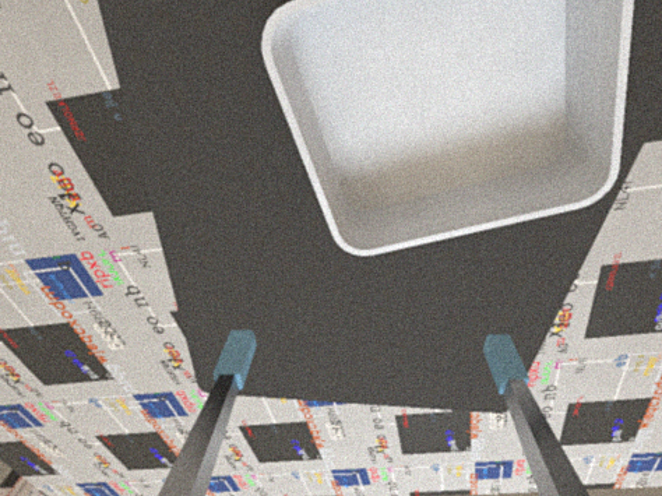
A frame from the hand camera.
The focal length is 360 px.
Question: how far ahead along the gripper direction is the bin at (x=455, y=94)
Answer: 17.2 centimeters

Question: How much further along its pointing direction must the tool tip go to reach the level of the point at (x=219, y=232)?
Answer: 18.0 centimeters

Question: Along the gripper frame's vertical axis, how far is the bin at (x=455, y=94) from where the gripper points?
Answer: 6.0 centimeters up

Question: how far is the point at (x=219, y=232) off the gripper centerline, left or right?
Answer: 13.1 centimeters to the left

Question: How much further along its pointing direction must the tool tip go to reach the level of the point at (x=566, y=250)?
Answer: 17.5 centimeters

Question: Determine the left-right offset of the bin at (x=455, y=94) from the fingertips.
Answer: 6.4 centimeters to the right

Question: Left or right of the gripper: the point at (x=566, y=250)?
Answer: Right

